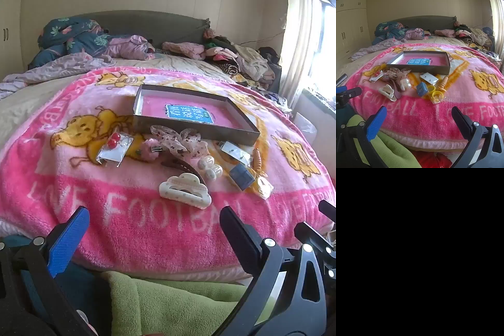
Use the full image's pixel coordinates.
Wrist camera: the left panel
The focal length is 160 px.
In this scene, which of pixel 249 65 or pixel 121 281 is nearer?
pixel 121 281

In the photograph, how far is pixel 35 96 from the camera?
46.1 cm

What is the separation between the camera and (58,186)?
197 mm

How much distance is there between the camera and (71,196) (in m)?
0.198

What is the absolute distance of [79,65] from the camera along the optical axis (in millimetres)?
694

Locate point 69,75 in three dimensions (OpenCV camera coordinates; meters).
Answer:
(-0.544, -0.527, 0.659)

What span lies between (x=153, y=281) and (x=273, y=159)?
37.8 cm

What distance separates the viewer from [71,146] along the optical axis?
0.815 feet

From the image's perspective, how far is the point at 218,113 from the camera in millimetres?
454

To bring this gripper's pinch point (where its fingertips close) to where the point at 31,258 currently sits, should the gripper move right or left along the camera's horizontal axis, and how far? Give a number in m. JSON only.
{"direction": "left", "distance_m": 0.049}

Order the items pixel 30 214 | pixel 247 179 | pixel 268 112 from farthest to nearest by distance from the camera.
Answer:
pixel 268 112
pixel 247 179
pixel 30 214

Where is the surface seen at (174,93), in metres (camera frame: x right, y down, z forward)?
(0.024, -0.236, 0.472)

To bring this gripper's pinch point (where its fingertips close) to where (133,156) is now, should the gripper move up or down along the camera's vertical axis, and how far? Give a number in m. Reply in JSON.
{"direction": "up", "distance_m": 0.053}

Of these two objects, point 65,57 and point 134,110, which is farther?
point 65,57

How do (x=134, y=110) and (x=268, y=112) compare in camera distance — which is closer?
(x=134, y=110)

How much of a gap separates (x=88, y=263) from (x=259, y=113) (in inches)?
28.50

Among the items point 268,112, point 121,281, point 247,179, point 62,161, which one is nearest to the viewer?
point 121,281

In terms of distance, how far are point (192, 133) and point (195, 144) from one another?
5.3 centimetres

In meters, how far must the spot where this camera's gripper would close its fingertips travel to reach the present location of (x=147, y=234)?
0.089

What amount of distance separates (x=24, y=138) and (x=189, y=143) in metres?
0.370

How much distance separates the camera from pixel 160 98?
46.1cm

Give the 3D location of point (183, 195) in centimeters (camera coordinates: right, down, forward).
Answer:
(2.1, 3.7, 21.6)

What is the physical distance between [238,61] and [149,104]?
169.9 cm

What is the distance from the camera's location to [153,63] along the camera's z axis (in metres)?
0.987

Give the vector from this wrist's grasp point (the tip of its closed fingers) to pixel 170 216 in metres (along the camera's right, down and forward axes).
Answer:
(0.016, 0.036, 0.087)

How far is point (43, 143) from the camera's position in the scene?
253 millimetres

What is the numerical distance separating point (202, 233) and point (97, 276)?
0.158 meters
